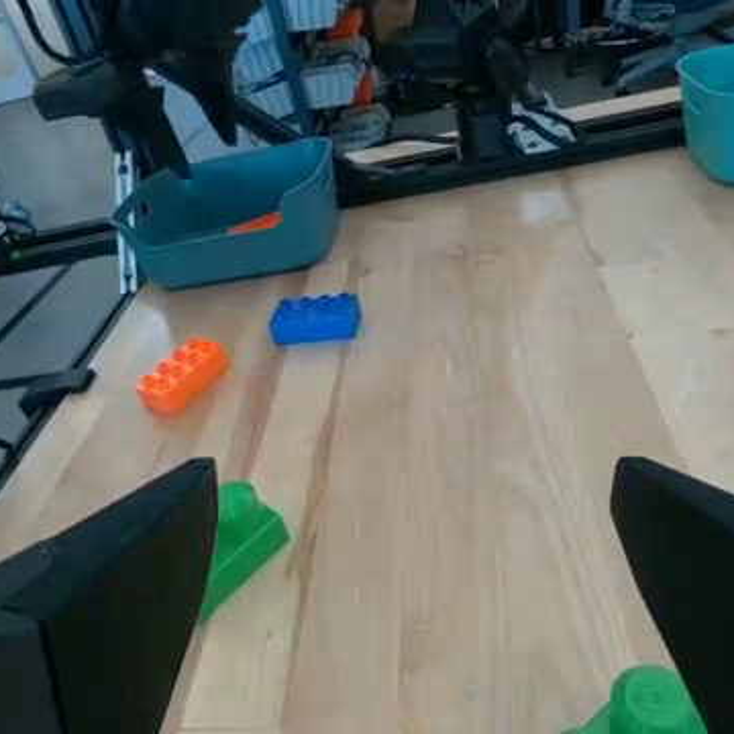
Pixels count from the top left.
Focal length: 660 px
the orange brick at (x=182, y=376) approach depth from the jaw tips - 32.7 centimeters
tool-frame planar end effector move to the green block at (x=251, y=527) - 5.9 centimeters left, 12.6 centimeters down
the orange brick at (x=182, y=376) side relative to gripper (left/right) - left
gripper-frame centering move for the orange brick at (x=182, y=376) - 12.8 centimeters left, 10.6 centimeters down
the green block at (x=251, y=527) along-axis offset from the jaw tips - 17.6 centimeters
